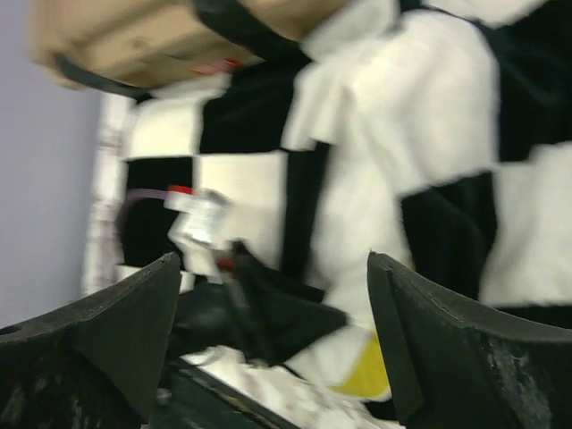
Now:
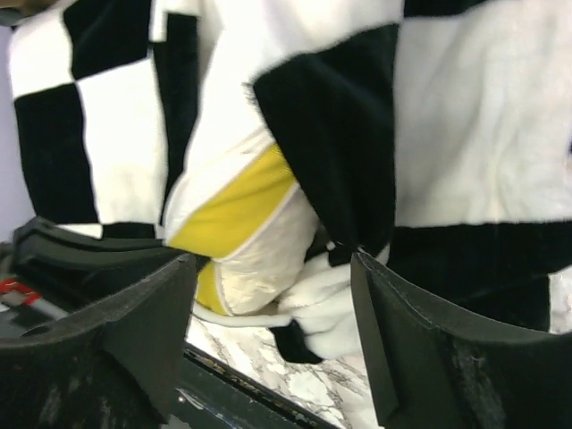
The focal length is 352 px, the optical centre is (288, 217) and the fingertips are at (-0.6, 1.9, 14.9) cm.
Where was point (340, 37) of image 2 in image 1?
[447, 181]
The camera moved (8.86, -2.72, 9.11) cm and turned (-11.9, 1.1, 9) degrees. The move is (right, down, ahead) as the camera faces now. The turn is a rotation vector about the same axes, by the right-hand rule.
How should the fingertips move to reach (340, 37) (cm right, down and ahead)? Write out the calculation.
Match in image 1: (447, 181)
Lens distortion: small
Without the rotation = (447, 181) rotated by (11.9, -1.1, -9) degrees = (433, 80)
Parallax in x = 433 - 340 = 93 px
Pixels from centre = 433 - 288 = 145 px
Depth = (focal length × move right - pixels from centre × move ahead) / parallax = (352 × 8.86 - 145 × 9.11) / 93 = (3118.72 - 1320.95) / 93 = 1797.77 / 93 = 19.3 cm
Right of the camera = (x - centre x) × depth / focal length = (340 - 288) × 19.3 / 352 = 2.9 cm
Down from the camera = (y - centre y) × depth / focal length = (37 - 217) × 19.3 / 352 = -9.9 cm
From the fingertips = (right, down, depth) - fingertips = (2.9, -9.9, 19.3) - (-0.6, 1.9, 14.9) = (3.5, -11.8, 4.4) cm
Would closing now pinch that exact spot? no
